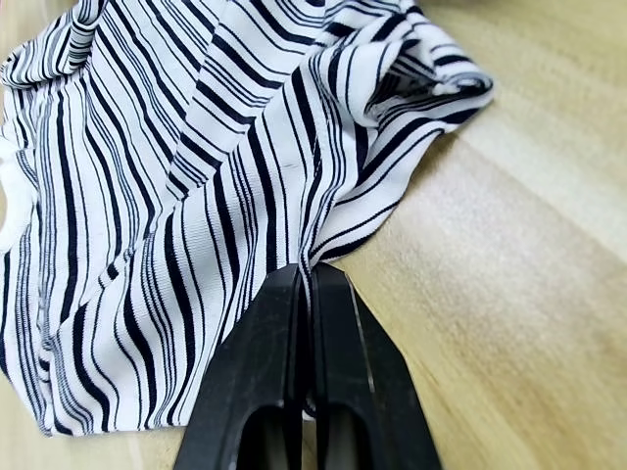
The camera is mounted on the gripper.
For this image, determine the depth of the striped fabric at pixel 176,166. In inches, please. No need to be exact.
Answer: 6
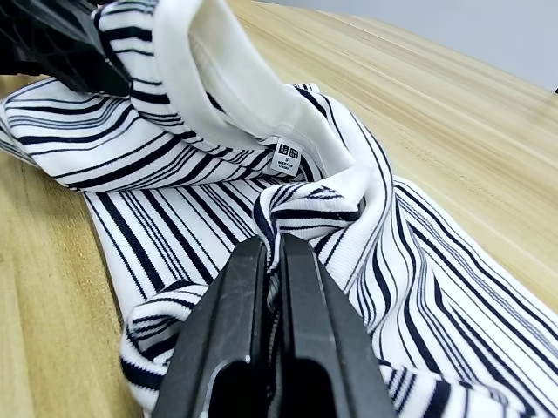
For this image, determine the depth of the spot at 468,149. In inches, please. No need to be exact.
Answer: 10
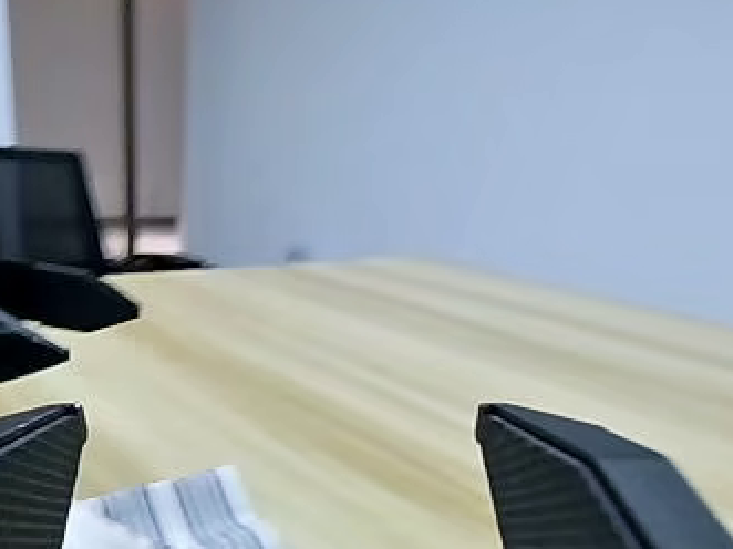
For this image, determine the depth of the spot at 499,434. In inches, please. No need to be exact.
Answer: 4
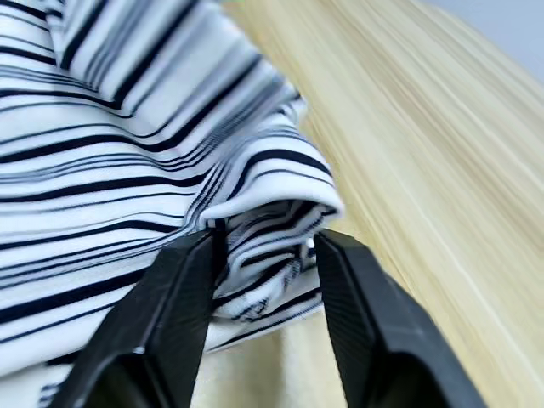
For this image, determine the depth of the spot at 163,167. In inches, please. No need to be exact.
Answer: 5
